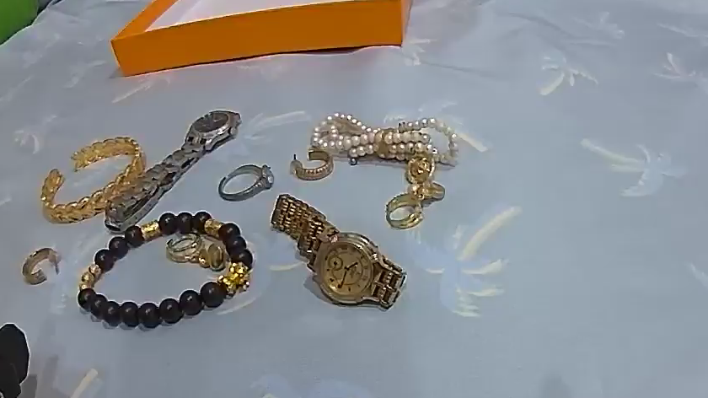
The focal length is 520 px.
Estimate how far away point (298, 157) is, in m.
0.226
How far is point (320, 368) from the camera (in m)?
0.152
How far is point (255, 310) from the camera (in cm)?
16.7
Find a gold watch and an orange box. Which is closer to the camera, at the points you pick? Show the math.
Gold watch: at (346, 262), depth ≈ 16.4 cm
Orange box: at (295, 15), depth ≈ 28.2 cm
Comparison: 16.4 < 28.2
Closer: gold watch
